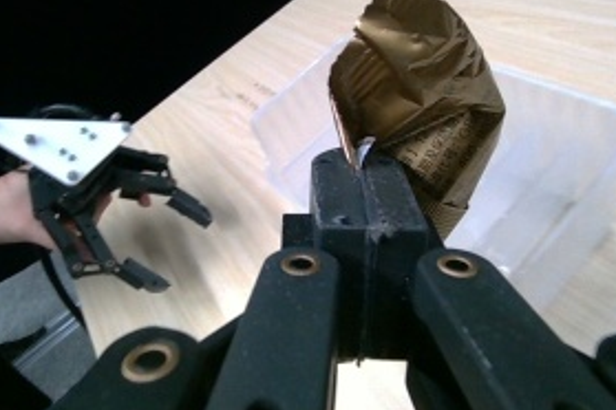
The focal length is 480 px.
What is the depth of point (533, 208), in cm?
32.5
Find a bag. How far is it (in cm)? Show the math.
Position in the image: (418, 95)
Edge pixels: (381, 150), (474, 35)
Apparent span = √((474 - 381)² + (150 - 35)²) = 148 px
True span ≈ 3.1 cm
Distance = focal length · true span / apparent span = 480 · 3.1 / 148 = 10.1 cm
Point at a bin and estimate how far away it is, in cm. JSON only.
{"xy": [566, 162], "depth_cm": 30.5}
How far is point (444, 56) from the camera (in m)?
0.098
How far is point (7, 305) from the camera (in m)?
1.544
